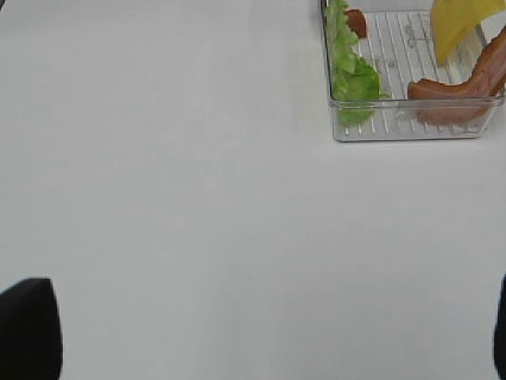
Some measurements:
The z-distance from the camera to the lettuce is 0.48 metres.
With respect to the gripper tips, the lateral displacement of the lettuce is 0.07 metres to the right.
